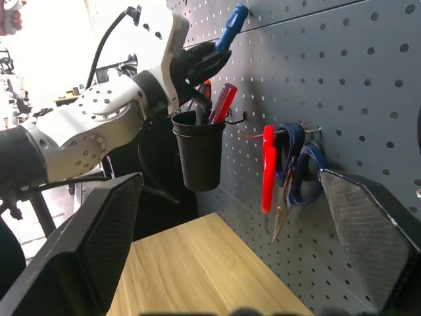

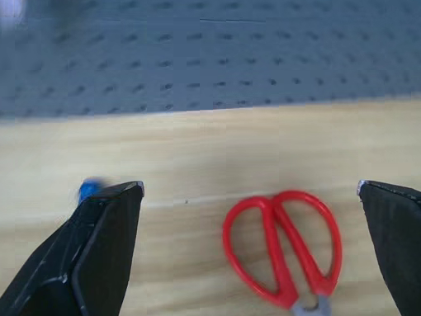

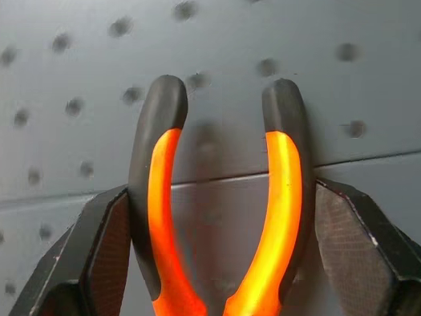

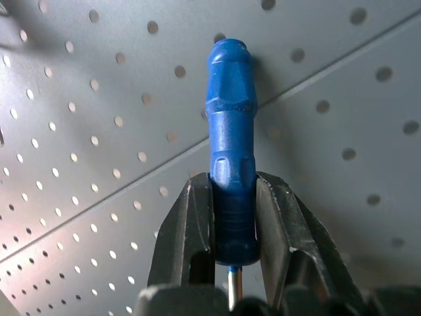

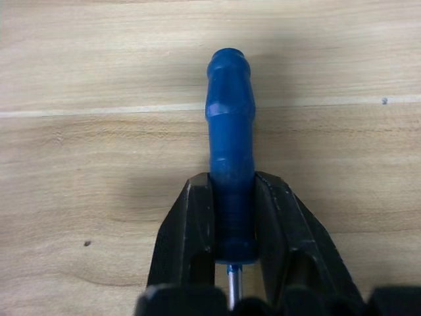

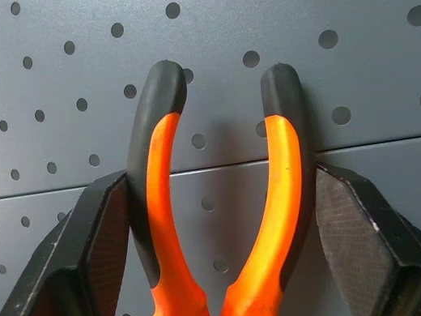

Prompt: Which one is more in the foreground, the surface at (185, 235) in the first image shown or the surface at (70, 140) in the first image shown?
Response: the surface at (70, 140) in the first image shown

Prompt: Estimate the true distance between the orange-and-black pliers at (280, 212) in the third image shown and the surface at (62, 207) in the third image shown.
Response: approximately 91 mm

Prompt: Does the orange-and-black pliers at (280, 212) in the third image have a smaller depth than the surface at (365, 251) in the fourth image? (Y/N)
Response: Y

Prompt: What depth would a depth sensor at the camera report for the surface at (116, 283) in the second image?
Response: approximately 79 mm

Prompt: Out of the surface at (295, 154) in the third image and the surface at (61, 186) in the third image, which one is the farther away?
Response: the surface at (61, 186) in the third image

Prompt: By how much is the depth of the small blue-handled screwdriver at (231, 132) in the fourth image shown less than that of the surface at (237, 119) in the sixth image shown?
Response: 31 mm

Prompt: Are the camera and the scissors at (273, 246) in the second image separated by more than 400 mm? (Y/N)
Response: N

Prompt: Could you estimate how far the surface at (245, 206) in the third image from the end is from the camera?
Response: approximately 88 mm

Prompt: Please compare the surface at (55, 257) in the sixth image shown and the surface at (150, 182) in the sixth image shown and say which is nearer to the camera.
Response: the surface at (55, 257) in the sixth image shown

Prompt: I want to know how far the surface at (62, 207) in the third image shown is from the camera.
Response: approximately 128 mm

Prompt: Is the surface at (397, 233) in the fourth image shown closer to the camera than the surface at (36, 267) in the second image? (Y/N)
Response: N

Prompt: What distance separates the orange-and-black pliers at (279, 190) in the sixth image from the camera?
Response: approximately 90 mm

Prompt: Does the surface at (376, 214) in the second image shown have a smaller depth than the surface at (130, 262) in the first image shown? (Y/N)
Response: Y

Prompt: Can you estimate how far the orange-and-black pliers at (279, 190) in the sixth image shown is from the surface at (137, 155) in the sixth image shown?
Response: approximately 41 mm

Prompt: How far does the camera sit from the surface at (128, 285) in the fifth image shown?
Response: approximately 97 mm

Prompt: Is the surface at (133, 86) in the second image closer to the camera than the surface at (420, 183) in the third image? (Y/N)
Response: N

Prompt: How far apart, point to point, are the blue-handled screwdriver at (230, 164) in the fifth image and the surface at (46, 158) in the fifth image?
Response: approximately 87 mm

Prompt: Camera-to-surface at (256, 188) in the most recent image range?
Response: approximately 122 mm

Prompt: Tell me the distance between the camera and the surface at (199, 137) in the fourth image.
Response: approximately 134 mm

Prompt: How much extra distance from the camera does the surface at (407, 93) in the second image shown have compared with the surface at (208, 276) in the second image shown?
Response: approximately 123 mm

